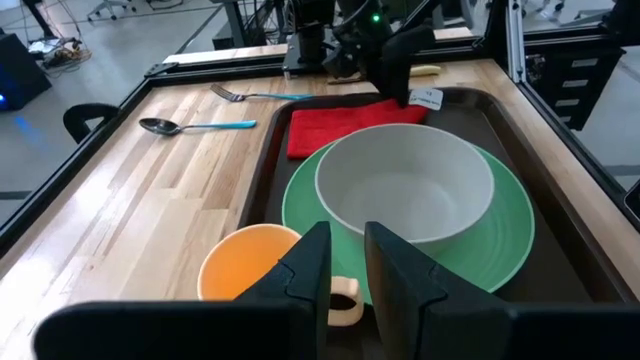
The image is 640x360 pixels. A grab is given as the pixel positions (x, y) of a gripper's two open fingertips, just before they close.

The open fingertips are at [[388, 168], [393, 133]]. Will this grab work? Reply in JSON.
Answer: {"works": true}

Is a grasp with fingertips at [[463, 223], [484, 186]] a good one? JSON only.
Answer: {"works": false, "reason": "too_narrow"}

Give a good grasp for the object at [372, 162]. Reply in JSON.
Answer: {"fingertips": [[423, 229], [475, 273]]}

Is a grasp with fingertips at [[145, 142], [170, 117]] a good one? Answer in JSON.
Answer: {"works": true}

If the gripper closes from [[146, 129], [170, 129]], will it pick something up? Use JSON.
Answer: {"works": false, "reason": "finger_hits_object"}

